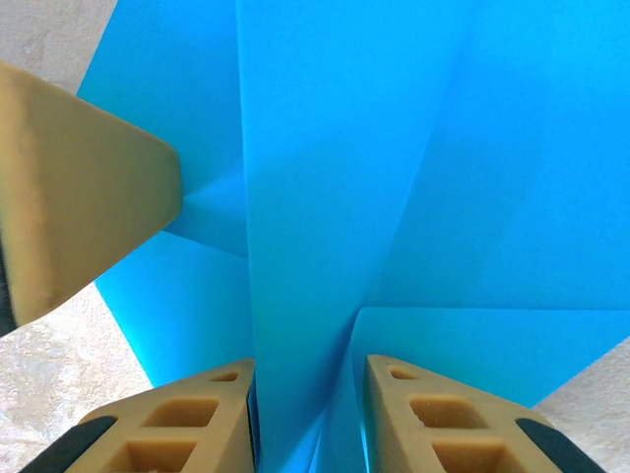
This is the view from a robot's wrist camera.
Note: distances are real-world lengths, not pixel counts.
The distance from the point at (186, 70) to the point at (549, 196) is 9.2 cm.
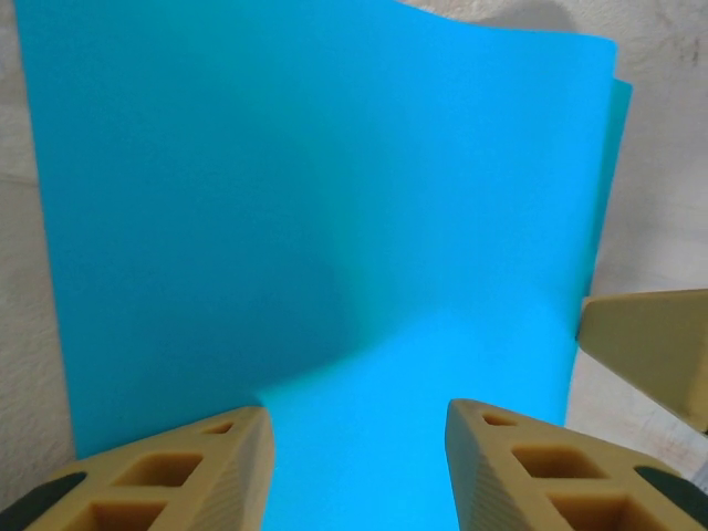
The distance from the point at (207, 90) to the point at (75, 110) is 1.9 cm.
